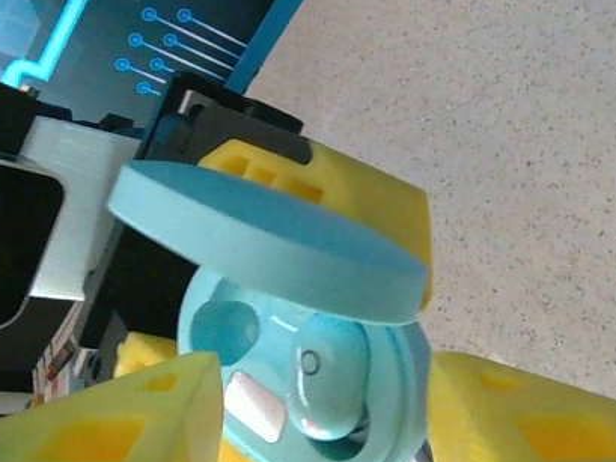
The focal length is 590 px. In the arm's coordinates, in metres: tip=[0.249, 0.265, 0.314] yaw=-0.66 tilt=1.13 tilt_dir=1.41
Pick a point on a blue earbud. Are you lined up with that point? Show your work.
Blue earbud: pixel (332, 352)
Going straight down, the gripper lands at: (357, 384)
Offset right in the image ≈ -0.004 m
Offset up in the image ≈ 0.006 m
Image right, in the arm's axes = (cos(yaw), sin(yaw)) = (cos(-0.66), sin(-0.66)) = (0.790, -0.613)
Image up, in the arm's axes = (-sin(yaw), cos(yaw)) = (0.613, 0.790)
Move = offset right × image right + offset up × image up = -0.004 × (0.790, -0.613) + 0.006 × (0.613, 0.790) = (0.001, 0.007) m
Goal = tip + move = (0.249, 0.265) + (0.001, 0.007) = (0.250, 0.272) m
Distance to move = √(0.001² + 0.007²) = 0.007 m
Lined up (within 0.02 m)? 0.007 < 0.02, so yes
